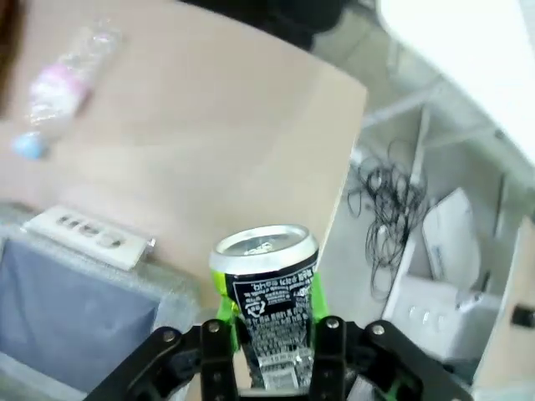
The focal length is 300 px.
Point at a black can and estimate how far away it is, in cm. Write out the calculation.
Pixel: (269, 305)
Edge pixels: (219, 316), (323, 303)
Apparent span = sqrt((323 - 219)^2 + (316 - 303)^2) = 105 px
True span: about 4.4 cm
Distance = focal length * true span / apparent span = 300 * 4.4 / 105 = 12.6 cm
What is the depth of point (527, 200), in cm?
188.2
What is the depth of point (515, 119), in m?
0.578
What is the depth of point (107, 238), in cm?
25.4
